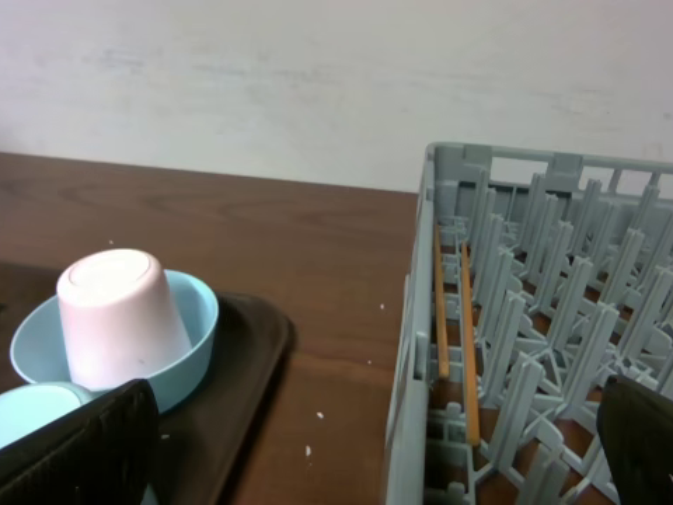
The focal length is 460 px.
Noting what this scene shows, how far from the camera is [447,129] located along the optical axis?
56.0 centimetres

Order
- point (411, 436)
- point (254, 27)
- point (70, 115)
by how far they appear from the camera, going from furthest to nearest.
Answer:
point (70, 115) → point (254, 27) → point (411, 436)

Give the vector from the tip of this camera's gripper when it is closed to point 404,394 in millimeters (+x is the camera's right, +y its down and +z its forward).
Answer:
(23, 27, 99)

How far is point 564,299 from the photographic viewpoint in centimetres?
32.1

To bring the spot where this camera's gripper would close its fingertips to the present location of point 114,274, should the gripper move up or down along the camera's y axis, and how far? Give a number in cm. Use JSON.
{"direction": "up", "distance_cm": 2.2}

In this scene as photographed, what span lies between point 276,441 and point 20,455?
0.227 meters

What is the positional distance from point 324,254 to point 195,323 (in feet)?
0.578

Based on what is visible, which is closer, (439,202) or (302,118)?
(439,202)

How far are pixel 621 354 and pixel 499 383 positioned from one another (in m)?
0.115

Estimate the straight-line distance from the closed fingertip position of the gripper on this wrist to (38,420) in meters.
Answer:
0.167

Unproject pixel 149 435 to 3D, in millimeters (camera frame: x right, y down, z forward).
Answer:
(-41, 40, 103)

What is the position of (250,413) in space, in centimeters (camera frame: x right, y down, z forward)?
(-5.4, 10.1, 29.2)

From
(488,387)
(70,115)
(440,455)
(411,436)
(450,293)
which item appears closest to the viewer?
(411,436)

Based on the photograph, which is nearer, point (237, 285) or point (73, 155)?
point (237, 285)

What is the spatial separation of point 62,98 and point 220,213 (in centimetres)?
31.3

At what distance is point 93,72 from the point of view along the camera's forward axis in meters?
0.623

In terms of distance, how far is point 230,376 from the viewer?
32.0 cm

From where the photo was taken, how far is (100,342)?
0.263 meters

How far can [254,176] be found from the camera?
64.8 centimetres

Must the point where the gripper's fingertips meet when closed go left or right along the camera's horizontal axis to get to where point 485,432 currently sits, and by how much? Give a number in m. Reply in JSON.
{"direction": "right", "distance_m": 0.086}

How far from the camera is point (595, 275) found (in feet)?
1.406

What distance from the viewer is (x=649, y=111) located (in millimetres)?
501

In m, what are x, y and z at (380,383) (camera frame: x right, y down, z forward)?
(0.032, 0.093, 0.321)

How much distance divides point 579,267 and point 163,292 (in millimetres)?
276

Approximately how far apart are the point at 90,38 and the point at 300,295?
0.464 metres

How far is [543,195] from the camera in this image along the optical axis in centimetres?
48.0

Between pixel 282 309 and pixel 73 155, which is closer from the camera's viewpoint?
pixel 282 309
